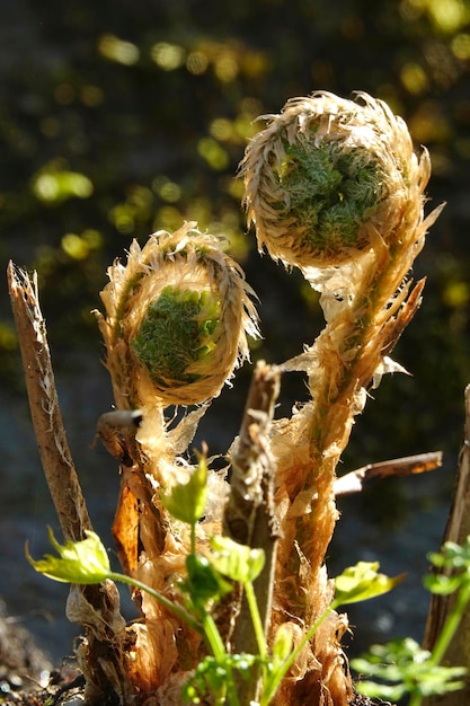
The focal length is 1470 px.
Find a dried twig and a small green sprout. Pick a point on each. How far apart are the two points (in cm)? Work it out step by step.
Dried twig: at (68, 499), depth ≈ 38.5 cm
Small green sprout: at (74, 561), depth ≈ 32.0 cm
Gap across the image ≈ 1.1 cm
Depth gap = 38.5 - 32.0 = 6.5 cm
Straight-line distance = √(gap across the image² + depth gap²) = √(1.1² + 6.5²) = 6.6 cm
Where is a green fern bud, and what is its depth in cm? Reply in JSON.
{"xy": [330, 181], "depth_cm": 36.2}
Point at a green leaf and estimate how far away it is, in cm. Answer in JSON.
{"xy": [405, 671], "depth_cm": 29.1}
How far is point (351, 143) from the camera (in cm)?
36.3
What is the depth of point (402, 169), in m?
0.372
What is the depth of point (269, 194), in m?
0.368
